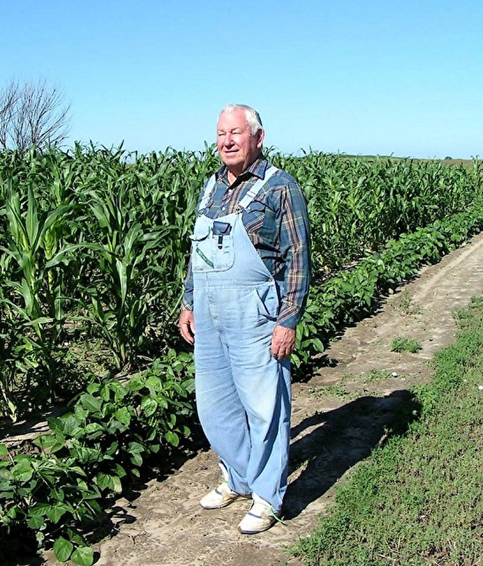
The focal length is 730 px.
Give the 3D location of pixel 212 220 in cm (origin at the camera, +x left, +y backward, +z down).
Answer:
(13, -336, -29)

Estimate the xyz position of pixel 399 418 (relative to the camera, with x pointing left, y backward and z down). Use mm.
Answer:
(-1080, -4992, 929)

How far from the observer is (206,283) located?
3426mm

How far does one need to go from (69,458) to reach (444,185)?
13.7 m

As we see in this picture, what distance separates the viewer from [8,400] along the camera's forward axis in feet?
16.1

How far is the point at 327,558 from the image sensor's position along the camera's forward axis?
3.36m

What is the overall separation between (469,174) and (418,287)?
10615 millimetres

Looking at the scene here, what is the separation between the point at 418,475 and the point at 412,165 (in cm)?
1254

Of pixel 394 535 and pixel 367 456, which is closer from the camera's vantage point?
pixel 394 535

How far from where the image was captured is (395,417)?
506cm

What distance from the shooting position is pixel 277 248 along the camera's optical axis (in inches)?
133

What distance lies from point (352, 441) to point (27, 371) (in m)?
2.28

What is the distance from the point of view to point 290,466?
4391mm

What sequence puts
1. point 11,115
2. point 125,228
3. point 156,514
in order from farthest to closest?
point 11,115
point 125,228
point 156,514

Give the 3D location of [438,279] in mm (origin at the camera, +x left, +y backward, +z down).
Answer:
(-2837, -10477, -50)

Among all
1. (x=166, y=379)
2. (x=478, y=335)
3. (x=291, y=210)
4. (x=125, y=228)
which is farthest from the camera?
(x=478, y=335)

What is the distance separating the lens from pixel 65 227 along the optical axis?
21.3 feet

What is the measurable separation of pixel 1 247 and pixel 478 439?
3.52m

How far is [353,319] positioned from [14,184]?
3.83m

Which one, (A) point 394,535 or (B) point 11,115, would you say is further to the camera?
(B) point 11,115

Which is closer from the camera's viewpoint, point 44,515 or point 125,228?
point 44,515

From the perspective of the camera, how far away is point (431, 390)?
552 cm

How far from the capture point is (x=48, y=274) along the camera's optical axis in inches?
240
